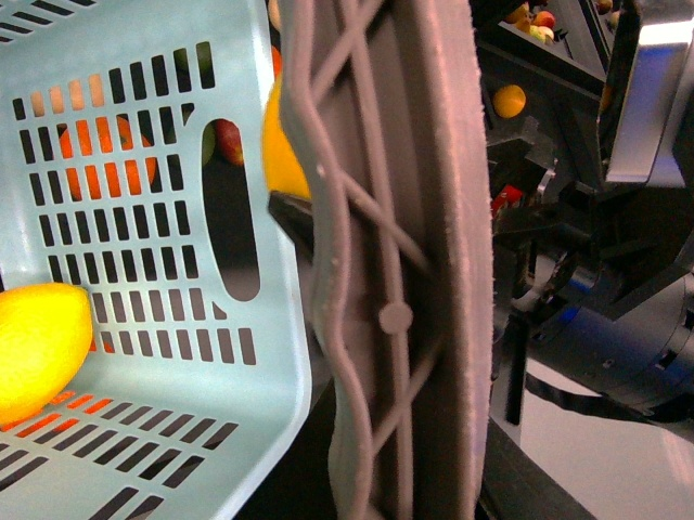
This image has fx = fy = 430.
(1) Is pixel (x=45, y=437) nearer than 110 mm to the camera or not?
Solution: no
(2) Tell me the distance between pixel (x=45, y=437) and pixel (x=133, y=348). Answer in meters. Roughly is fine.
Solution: 0.07 m
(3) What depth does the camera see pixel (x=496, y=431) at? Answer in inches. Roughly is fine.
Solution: 3 in
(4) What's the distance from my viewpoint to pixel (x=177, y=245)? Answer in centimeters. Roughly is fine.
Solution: 27 cm
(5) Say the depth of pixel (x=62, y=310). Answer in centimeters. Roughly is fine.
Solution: 28 cm
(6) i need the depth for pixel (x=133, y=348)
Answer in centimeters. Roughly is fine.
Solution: 29 cm
